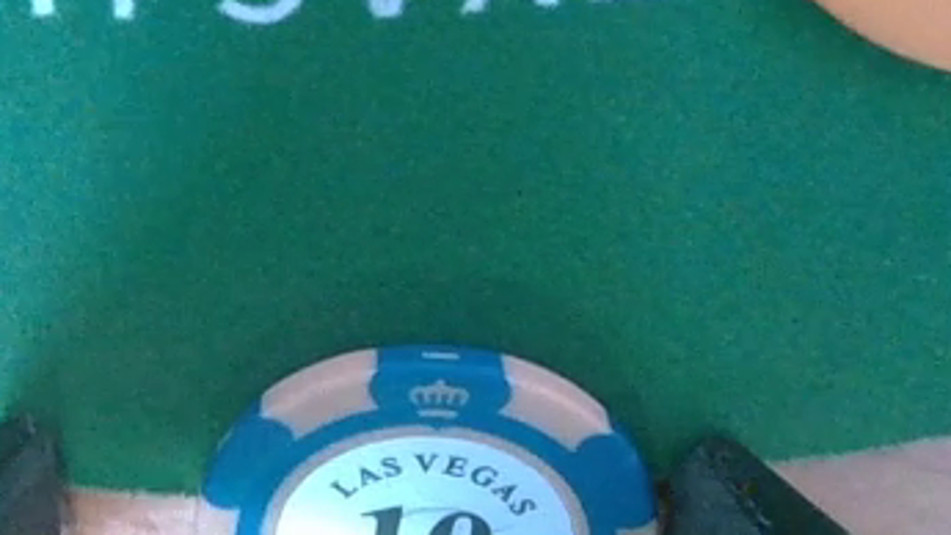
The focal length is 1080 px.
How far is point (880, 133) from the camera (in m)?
0.082
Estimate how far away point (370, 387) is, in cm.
8.7
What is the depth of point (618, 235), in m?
0.085
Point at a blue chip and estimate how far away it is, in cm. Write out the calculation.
Location: (425, 519)
Opposite edges: (197, 521), (654, 521)
Span in the image = 654 - 197 = 457 px
Physical span ≈ 3.9 cm
Distance from the camera = focal length * physical span / span in the image = 1080 * 3.9 / 457 = 9.2 cm
